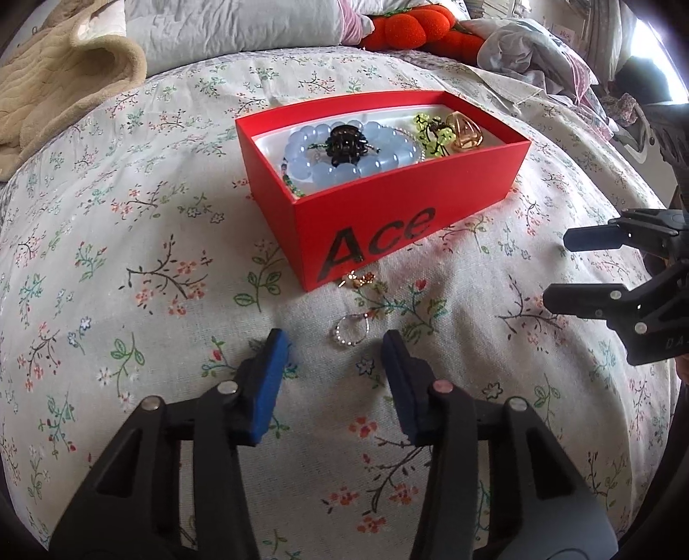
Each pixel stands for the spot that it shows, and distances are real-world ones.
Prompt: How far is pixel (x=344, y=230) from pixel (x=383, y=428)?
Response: about 8 cm

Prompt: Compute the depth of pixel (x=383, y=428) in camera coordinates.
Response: about 9 cm

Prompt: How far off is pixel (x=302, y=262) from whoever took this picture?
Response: about 11 cm

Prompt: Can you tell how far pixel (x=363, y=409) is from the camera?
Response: about 10 cm

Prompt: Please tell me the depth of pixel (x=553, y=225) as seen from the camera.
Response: about 17 cm

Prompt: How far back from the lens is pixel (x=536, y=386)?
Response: about 9 cm

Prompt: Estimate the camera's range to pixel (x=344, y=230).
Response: about 11 cm

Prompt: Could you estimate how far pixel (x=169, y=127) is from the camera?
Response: about 27 cm

